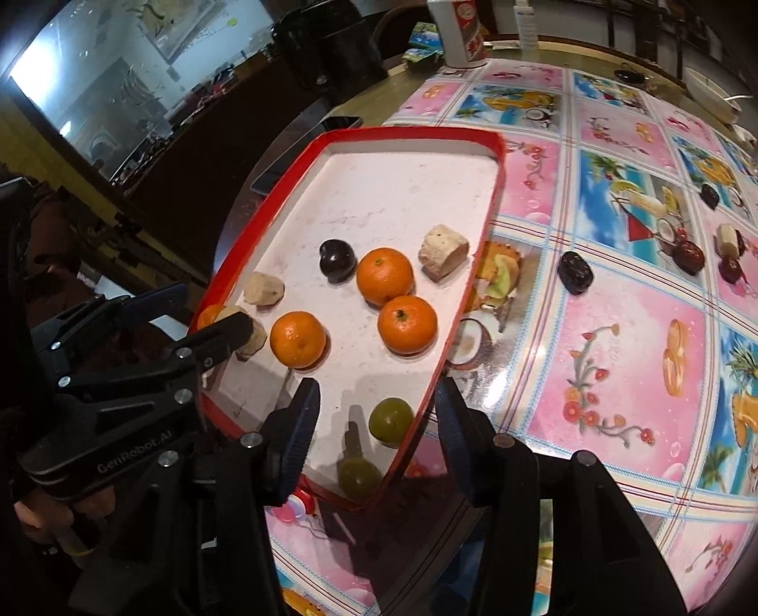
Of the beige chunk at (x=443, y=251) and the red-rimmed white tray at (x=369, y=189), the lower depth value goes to the beige chunk.
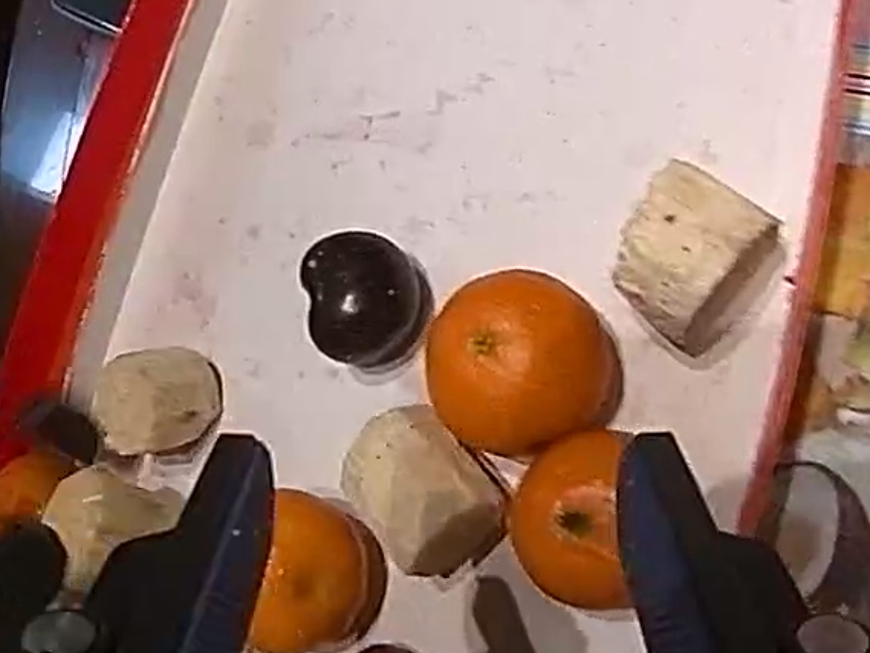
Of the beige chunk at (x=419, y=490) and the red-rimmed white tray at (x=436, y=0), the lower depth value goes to the beige chunk.
